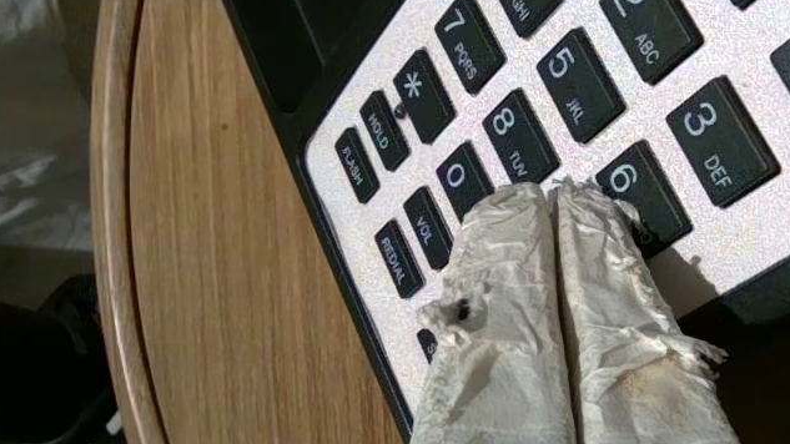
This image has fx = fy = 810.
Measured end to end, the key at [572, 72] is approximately 1.5 centimetres.
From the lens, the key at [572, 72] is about 12.3 centimetres away.
